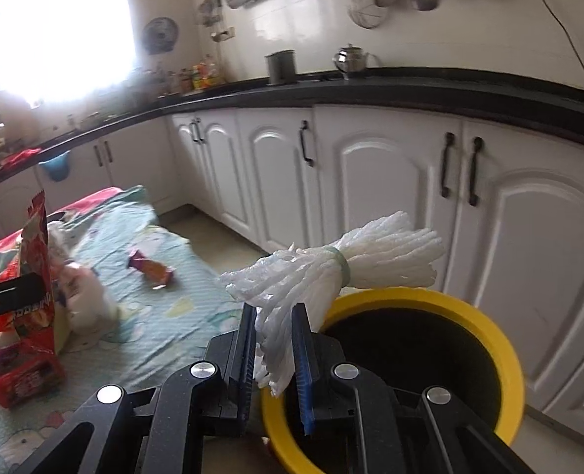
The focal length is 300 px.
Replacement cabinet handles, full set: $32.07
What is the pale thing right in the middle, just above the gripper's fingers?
A crumpled, whitish piece of plastic or similar material

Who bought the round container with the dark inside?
The photo doesn't show who bought it, so I can't tell.

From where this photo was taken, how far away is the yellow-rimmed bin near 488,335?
Estimated at 28.0 centimetres.

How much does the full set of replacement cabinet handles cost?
$32.07

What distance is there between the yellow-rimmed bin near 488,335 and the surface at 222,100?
It's about 103.8 centimetres.

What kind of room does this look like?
It looks like a kitchen, with white cabinets under a dark countertop.

